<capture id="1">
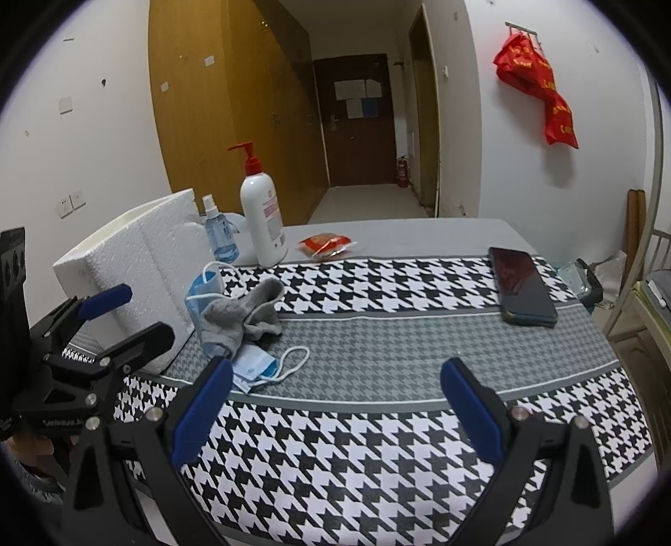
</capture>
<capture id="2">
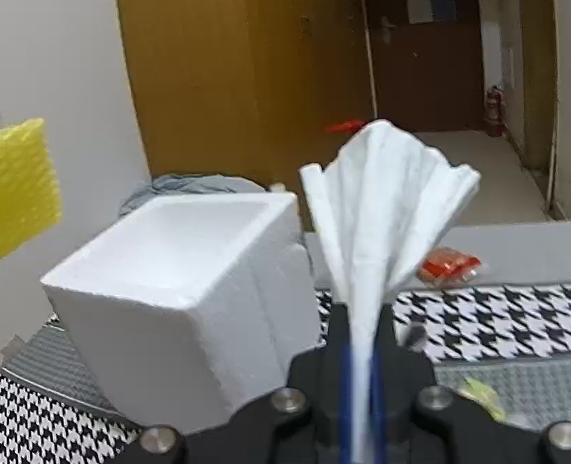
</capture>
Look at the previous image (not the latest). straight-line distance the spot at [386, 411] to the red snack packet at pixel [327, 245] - 10.5 inches
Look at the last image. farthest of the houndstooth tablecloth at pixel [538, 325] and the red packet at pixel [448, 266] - the red packet
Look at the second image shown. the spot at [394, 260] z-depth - 4.8 inches
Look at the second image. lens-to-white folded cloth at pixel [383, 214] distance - 5.0 inches
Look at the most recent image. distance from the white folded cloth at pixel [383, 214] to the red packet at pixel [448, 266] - 15.1 inches
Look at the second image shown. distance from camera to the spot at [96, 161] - 59.6 inches
